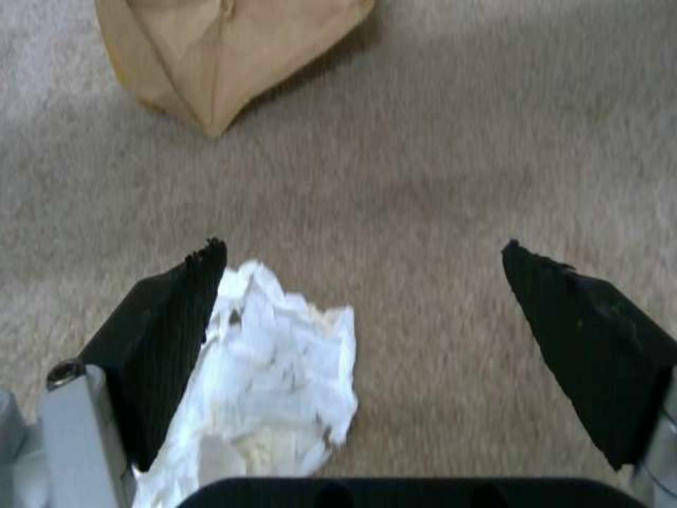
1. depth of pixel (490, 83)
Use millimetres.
189 millimetres.
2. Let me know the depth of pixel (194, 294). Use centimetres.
9.8 centimetres.
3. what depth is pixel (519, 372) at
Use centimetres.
14.7 centimetres.
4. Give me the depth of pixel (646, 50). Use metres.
0.177 metres.
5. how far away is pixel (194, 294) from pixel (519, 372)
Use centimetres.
13.3 centimetres.
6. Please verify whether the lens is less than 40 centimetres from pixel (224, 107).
Yes.
